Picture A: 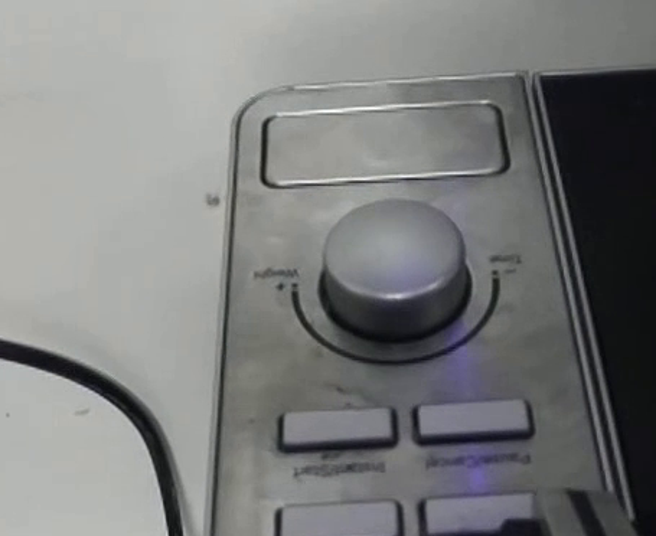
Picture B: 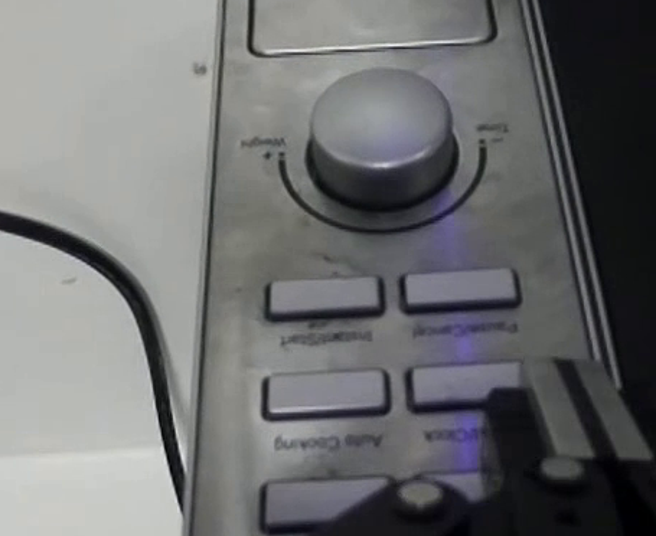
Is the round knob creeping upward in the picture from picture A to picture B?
yes
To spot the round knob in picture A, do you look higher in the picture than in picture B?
no
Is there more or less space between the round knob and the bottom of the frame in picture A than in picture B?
less
